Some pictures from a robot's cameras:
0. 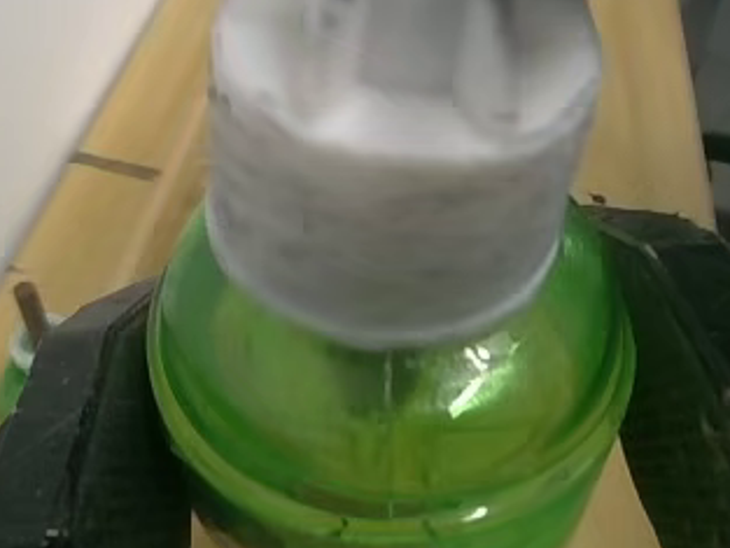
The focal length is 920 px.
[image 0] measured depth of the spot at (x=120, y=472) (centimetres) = 7
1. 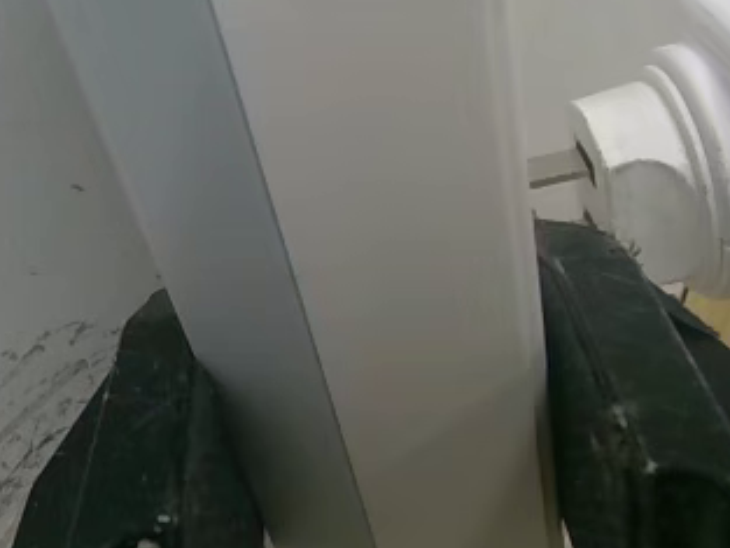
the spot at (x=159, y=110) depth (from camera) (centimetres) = 6
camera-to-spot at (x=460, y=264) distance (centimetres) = 7
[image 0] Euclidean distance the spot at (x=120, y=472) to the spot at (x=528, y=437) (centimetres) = 3
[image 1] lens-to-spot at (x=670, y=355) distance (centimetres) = 7
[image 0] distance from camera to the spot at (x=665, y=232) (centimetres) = 8
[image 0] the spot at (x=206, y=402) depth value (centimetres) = 7
